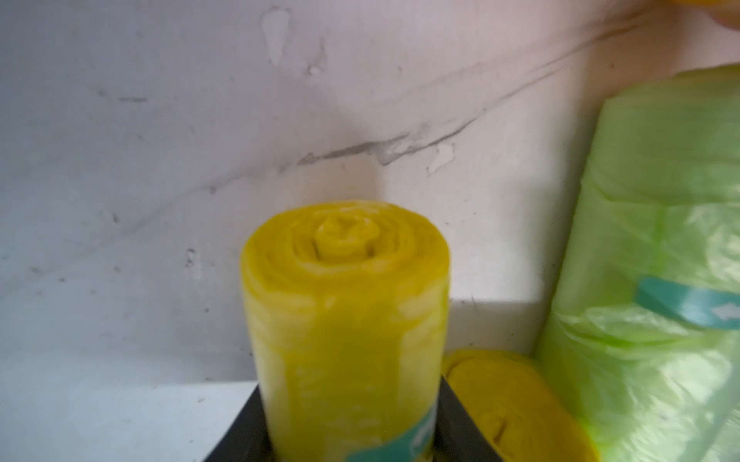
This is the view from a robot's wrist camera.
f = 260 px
Q: Looking at this photo, what's the depth of the spot at [549, 109]?
A: The camera is 8.0 centimeters from the spot at [549, 109].
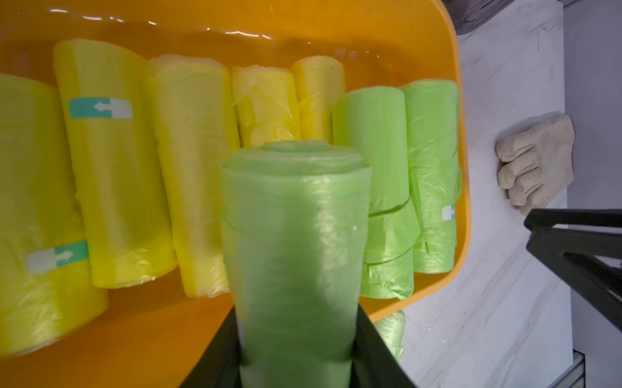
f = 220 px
Q: Looking at this photo, what's the depth of the spot at [530, 372]?
A: The camera is 39.1 centimeters from the spot at [530, 372].
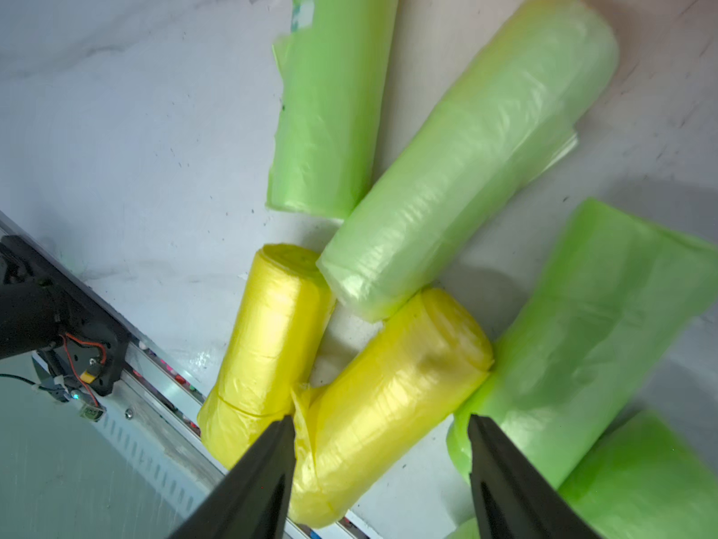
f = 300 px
Q: Looking at this photo, what's the depth of the pale green roll at [464, 153]?
A: The camera is 11.8 centimeters from the pale green roll at [464, 153].
